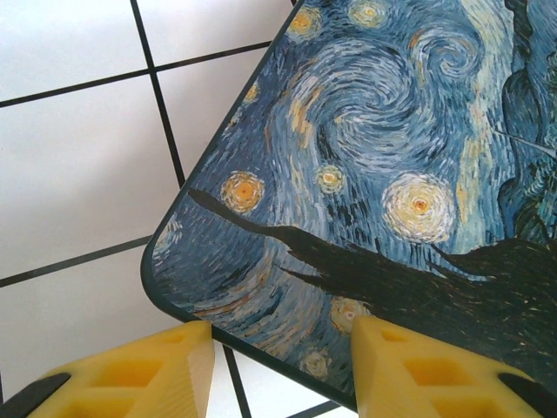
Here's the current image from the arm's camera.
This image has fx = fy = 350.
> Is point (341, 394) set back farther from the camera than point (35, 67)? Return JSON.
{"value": false}
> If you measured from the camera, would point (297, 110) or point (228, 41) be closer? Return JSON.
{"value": "point (297, 110)"}
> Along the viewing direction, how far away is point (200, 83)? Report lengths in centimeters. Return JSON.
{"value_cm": 19.6}
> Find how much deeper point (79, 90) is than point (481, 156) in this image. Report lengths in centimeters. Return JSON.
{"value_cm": 8.0}
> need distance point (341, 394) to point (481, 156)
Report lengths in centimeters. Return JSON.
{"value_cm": 8.5}
